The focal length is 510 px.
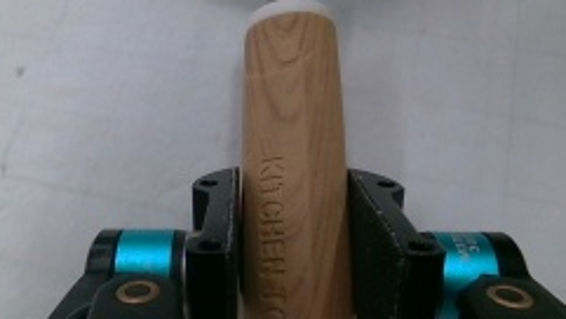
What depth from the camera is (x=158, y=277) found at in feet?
0.223

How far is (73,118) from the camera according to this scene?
0.128m

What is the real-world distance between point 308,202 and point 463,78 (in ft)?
0.215

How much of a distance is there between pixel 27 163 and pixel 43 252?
0.078 feet

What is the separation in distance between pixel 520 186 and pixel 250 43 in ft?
0.230

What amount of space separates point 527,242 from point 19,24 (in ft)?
0.462

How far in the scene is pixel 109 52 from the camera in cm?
13.5

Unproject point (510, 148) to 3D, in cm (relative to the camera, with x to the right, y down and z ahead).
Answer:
(5.3, -0.2, 12.5)

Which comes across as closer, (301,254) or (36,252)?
(301,254)

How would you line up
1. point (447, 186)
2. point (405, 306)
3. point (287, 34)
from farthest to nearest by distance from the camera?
1. point (447, 186)
2. point (287, 34)
3. point (405, 306)

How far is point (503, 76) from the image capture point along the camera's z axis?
0.432 feet

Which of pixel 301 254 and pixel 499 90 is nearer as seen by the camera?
pixel 301 254

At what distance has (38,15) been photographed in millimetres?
139

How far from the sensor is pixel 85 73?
0.133 metres

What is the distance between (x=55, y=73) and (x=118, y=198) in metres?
0.040

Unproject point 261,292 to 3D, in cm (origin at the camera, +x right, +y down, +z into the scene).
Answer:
(-0.4, 2.2, 8.4)

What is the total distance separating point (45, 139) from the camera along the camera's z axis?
126 mm

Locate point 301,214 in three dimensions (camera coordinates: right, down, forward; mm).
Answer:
(3, 9, 87)

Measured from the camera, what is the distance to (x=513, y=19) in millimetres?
138

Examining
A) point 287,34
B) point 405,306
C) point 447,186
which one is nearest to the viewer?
point 405,306

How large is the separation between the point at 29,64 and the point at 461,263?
0.386 ft

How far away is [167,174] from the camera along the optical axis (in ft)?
0.401

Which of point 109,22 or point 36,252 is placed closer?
point 36,252
